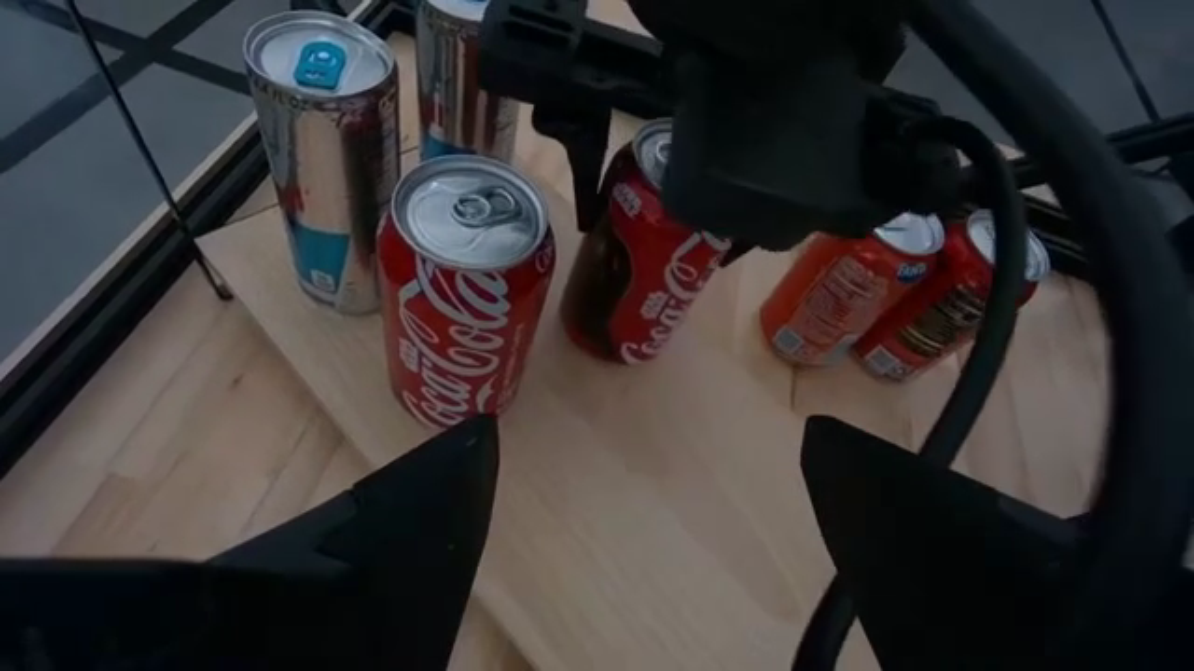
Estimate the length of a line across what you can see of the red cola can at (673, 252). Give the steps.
Physical size: about 5.9 cm
Edges: (595, 225), (717, 268)
Size in the image = sqrt((717 - 595)^2 + (268 - 225)^2) = 129 px
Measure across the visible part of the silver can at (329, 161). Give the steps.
Physical size: about 5.0 cm
Edges: (273, 173), (399, 148)
Size in the image = sqrt((399 - 273)^2 + (173 - 148)^2) = 128 px
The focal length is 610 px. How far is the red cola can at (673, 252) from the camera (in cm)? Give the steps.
Depth = focal length * physical size / size in the image = 610 * 5.9 / 129 = 27.9 cm
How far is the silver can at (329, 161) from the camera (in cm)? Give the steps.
Depth = focal length * physical size / size in the image = 610 * 5.0 / 128 = 23.8 cm
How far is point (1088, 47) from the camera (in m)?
3.008
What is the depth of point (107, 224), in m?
1.291
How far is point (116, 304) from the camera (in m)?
0.320
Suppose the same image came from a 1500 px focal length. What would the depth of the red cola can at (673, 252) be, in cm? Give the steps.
Depth = focal length * physical size / size in the image = 1500 * 5.9 / 129 = 68.6 cm
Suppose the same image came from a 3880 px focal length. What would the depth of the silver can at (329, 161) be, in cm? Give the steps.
Depth = focal length * physical size / size in the image = 3880 * 5.0 / 128 = 151.6 cm
